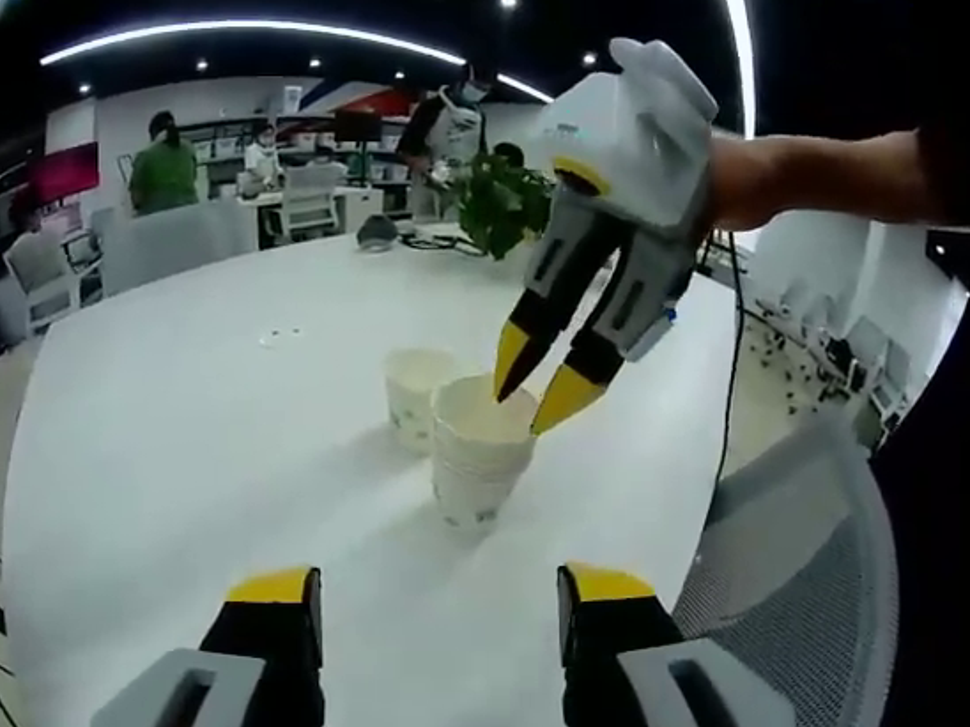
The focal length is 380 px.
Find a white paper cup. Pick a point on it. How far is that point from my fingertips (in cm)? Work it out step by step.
Where the fingertips would meet: at (432, 541), depth ~ 12.4 cm
White paper cup: at (415, 370), depth ~ 33.9 cm
Ahead = object depth - fingertip depth = 33.9 - 12.4 = 21.5 cm
Right of the fingertips ~ -2.0 cm
Down from the fingertips ~ -7.5 cm
Straight-line distance = sqrt(ahead**2 + right**2 + down**2) = sqrt(21.5**2 + (-2.0)**2 + (-7.5)**2) = 22.9 cm
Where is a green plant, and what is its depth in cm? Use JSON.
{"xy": [505, 200], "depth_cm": 71.5}
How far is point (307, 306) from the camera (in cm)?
64.8
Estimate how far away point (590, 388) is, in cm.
18.3
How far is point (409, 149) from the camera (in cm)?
148.1
